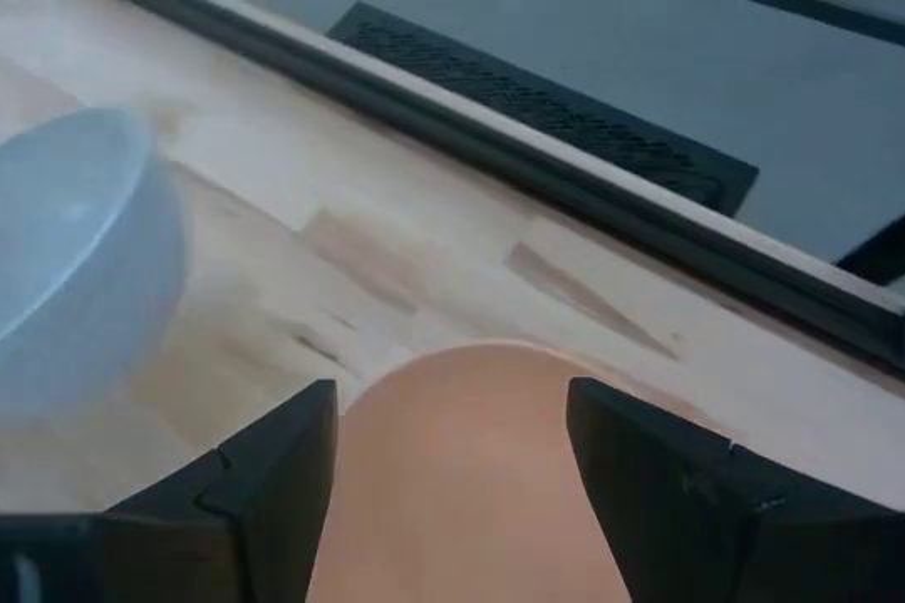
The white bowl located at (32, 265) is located 0.237 m from the end effector's fingertips.
